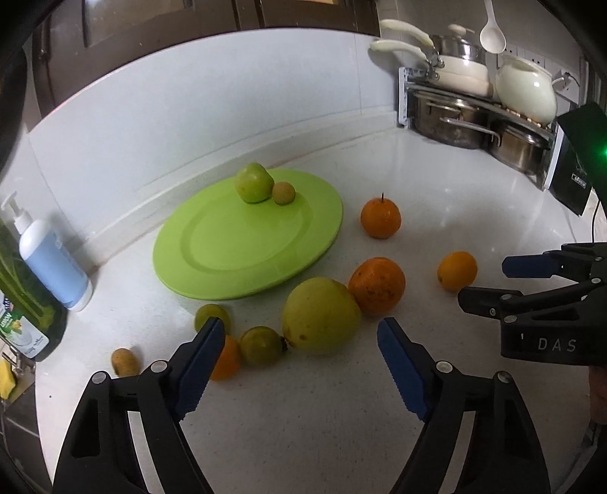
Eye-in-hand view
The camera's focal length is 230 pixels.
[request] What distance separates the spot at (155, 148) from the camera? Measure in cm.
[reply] It's 25.5 cm away.
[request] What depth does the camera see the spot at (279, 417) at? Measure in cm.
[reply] Roughly 12.4 cm.
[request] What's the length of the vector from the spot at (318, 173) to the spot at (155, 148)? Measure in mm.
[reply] They're about 249 mm apart.
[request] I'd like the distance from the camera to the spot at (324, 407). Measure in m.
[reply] Close to 0.126 m.
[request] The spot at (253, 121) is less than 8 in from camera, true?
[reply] No
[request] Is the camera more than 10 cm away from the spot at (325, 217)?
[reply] Yes
